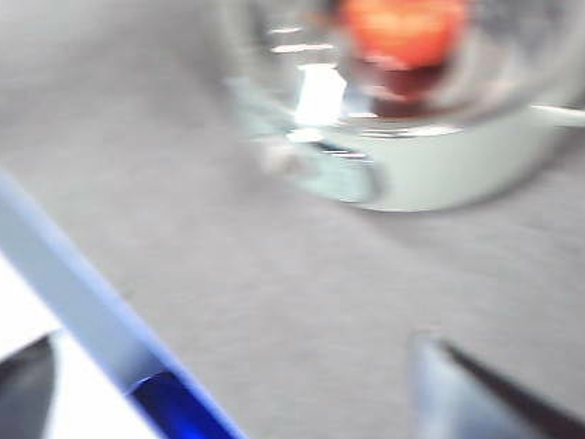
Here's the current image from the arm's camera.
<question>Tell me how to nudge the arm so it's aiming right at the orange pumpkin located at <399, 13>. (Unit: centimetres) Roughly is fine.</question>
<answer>right: 11 cm, up: 5 cm</answer>
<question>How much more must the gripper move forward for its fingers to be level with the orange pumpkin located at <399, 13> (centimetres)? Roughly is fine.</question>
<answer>32 cm</answer>
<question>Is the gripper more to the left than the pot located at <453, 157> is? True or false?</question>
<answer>true</answer>
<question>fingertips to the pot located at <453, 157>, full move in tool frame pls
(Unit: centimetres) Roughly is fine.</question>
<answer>right: 13 cm, down: 3 cm, forward: 25 cm</answer>
